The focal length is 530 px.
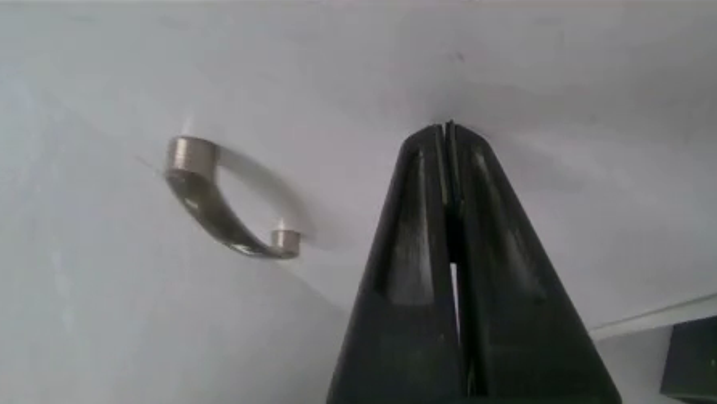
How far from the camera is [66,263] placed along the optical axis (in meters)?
0.96

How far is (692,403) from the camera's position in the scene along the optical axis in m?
0.82

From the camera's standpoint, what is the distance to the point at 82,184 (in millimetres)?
1016

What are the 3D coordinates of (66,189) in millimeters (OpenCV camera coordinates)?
(-533, -26, 1018)

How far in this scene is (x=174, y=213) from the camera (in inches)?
37.64

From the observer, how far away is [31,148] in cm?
106.5

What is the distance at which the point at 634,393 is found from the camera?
2.829 feet

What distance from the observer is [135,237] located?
96.0 cm

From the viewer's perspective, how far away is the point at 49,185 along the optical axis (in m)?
1.03
